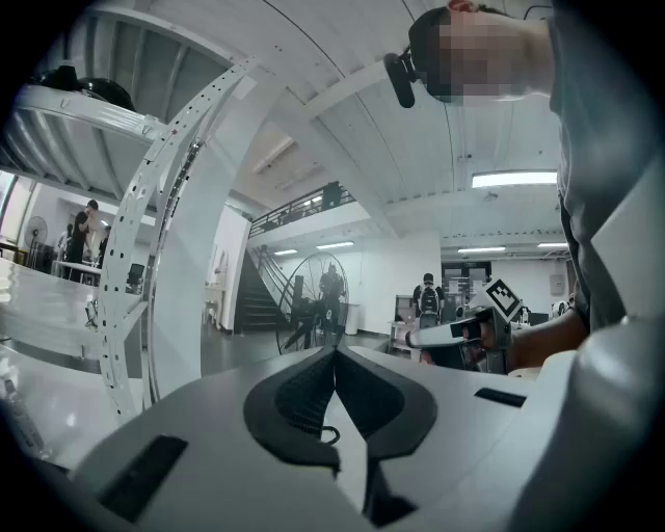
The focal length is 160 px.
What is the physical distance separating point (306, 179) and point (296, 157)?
775 millimetres

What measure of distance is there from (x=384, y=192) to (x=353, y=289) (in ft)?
7.611

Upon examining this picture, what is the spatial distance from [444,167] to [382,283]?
255.2 cm

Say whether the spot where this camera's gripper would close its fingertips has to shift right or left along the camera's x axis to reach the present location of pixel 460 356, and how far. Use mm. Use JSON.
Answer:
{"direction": "right", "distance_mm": 194}

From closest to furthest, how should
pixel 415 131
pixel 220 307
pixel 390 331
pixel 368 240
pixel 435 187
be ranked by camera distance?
pixel 415 131, pixel 435 187, pixel 220 307, pixel 390 331, pixel 368 240

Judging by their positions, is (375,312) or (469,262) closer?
(375,312)

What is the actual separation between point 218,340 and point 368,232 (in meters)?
3.850

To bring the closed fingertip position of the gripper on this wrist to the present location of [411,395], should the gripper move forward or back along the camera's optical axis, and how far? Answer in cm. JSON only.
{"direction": "back", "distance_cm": 5.9}

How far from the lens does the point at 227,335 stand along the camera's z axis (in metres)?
2.276

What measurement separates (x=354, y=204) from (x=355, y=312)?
7.743 feet

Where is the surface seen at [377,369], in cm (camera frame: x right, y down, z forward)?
(2.5, 5.4, 7.3)

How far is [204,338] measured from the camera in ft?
6.523

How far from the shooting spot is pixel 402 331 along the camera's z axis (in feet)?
9.976

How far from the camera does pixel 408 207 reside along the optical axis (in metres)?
2.430

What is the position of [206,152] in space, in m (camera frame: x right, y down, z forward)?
(-0.623, -0.576, 0.552)

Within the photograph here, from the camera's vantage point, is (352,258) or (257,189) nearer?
(352,258)

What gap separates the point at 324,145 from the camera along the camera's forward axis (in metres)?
1.386

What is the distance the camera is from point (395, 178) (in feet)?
6.574

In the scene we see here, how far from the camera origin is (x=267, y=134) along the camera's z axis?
3678 millimetres

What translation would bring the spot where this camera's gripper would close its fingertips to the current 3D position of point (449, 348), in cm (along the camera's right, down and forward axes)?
(17.3, 7.2, 8.2)

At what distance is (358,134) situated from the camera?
1.413 m

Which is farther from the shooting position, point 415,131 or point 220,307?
point 220,307

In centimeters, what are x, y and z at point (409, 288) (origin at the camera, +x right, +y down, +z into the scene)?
(169.7, 45.2, 316.9)

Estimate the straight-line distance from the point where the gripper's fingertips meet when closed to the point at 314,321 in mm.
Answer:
890

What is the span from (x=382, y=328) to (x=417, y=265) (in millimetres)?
1591

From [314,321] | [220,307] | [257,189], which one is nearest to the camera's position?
[314,321]

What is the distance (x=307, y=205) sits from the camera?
412.9cm
